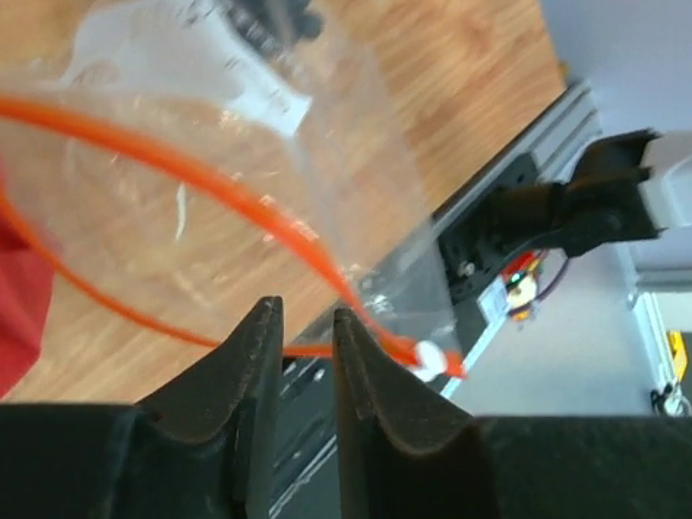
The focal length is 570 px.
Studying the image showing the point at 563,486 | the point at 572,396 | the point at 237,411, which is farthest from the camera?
the point at 572,396

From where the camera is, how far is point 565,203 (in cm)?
47.4

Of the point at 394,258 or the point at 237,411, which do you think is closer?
the point at 237,411

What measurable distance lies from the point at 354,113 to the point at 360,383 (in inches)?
14.46

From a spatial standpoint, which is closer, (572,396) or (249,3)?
(249,3)

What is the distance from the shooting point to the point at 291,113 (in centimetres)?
24.5

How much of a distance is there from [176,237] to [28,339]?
0.10m

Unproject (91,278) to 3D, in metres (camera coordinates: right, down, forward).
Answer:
(-0.130, 0.010, 0.284)

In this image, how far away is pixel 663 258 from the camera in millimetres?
831

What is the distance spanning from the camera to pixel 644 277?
850 millimetres

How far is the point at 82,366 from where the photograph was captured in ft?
0.92

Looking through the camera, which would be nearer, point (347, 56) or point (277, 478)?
point (277, 478)

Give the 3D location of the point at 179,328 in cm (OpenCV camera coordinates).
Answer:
(-9.5, 3.9, 31.9)

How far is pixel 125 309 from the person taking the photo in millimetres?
296

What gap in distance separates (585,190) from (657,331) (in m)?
0.54

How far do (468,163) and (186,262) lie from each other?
0.32 m

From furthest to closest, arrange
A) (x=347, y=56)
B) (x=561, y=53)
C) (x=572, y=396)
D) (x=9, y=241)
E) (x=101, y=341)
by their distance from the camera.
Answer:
(x=561, y=53) → (x=572, y=396) → (x=347, y=56) → (x=101, y=341) → (x=9, y=241)

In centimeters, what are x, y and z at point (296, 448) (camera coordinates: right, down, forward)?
(-3.3, 12.3, 37.7)

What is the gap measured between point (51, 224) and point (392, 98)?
0.29 meters

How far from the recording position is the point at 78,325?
279 millimetres

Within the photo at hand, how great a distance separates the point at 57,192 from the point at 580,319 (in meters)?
0.61

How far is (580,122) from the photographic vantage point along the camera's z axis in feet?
2.43

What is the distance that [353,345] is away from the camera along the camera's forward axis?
110mm
